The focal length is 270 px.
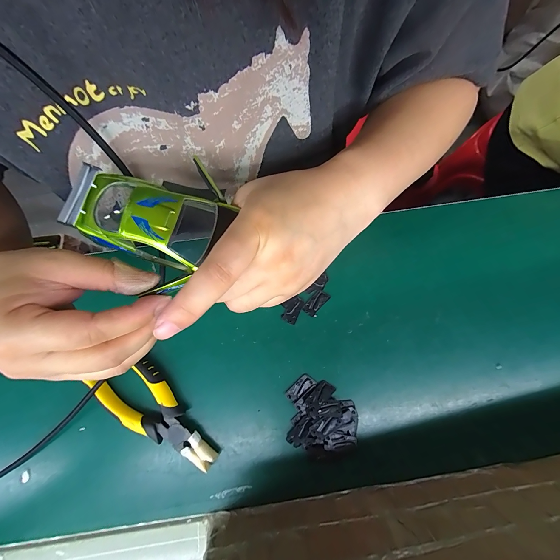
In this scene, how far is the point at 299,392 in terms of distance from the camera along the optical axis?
29.6 cm

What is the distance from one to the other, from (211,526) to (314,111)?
374mm

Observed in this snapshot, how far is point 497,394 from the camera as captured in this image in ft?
0.953

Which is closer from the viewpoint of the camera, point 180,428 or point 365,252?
point 180,428

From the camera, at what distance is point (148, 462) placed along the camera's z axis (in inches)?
11.15

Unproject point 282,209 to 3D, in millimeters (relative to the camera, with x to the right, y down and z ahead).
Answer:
(2, -40, 151)

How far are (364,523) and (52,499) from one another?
0.303 m

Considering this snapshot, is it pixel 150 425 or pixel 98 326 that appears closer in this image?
pixel 98 326

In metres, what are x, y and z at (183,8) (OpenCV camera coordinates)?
(-0.052, -0.145, 0.144)

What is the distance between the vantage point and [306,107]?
0.191 metres

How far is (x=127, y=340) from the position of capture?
163mm

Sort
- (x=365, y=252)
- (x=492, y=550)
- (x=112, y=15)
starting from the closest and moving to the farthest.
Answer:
(x=112, y=15) < (x=492, y=550) < (x=365, y=252)

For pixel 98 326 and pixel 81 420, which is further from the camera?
pixel 81 420

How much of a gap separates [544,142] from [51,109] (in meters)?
0.740

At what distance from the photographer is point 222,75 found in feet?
0.547

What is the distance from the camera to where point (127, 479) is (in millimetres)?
277

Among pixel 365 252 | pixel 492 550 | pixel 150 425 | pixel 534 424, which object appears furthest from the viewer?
pixel 534 424

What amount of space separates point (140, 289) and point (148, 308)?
0.015m

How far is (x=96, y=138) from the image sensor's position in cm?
18.1

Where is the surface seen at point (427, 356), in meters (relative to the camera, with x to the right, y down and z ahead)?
(0.169, 0.087, 0.308)

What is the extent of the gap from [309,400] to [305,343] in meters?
0.060

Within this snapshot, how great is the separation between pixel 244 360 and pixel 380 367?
15.4 centimetres

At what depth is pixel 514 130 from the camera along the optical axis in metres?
0.553
